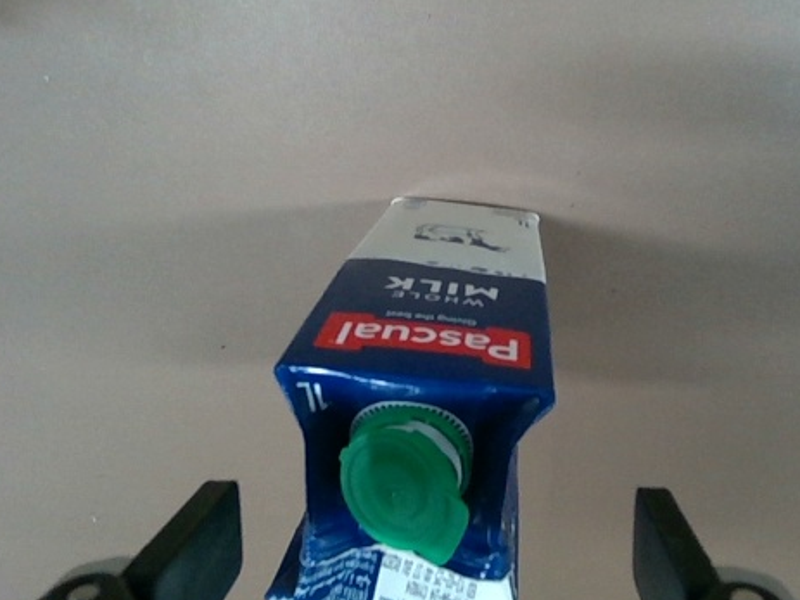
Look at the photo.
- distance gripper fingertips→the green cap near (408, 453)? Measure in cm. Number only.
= 2.6
